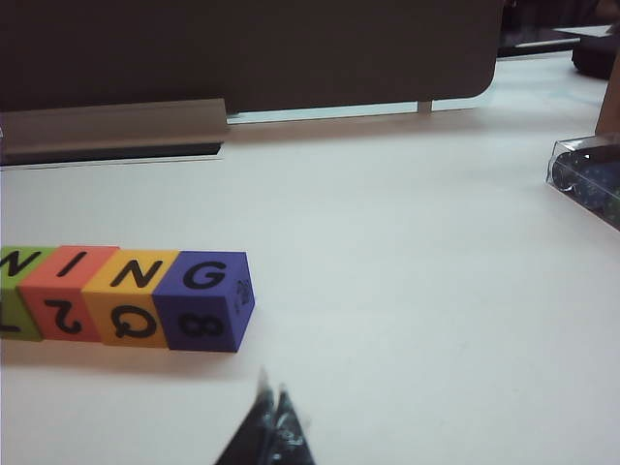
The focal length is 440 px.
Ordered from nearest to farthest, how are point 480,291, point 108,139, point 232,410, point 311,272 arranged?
point 232,410 < point 480,291 < point 311,272 < point 108,139

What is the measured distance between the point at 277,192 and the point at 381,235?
0.507 ft

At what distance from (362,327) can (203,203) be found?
27.1 centimetres

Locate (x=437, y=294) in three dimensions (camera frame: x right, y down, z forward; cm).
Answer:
(9.6, 5.1, 34.9)

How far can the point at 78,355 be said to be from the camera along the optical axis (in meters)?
0.318

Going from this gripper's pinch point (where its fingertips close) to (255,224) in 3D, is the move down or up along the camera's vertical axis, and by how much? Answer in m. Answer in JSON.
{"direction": "up", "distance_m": 0.044}

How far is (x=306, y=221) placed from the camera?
461 millimetres

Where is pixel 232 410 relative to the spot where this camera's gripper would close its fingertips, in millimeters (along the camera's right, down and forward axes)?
(-41, 72, 173)

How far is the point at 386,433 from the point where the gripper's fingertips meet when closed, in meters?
0.179

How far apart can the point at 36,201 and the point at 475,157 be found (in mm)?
557

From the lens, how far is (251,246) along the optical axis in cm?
42.7

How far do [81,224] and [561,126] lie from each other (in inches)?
25.90

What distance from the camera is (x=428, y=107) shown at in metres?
0.728

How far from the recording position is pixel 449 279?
14.33 inches

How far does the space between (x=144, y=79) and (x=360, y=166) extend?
0.381 metres

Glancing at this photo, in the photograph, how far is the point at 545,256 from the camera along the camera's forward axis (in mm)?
384

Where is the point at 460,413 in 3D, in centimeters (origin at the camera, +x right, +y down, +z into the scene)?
(8.4, 10.6, 25.8)

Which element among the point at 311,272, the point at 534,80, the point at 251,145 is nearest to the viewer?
the point at 311,272

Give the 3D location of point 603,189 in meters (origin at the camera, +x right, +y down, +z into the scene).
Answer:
(0.275, -0.040, 0.423)

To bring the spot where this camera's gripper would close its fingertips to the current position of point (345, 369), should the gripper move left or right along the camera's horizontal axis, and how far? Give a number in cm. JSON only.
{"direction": "right", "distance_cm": 2.9}

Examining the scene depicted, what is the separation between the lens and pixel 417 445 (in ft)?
0.796

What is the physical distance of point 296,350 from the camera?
30.7cm

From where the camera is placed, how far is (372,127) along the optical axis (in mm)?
705

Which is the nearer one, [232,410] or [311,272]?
[232,410]

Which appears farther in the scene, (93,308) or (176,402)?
(93,308)

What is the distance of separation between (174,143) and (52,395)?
0.479 meters

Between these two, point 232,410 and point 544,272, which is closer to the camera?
point 232,410
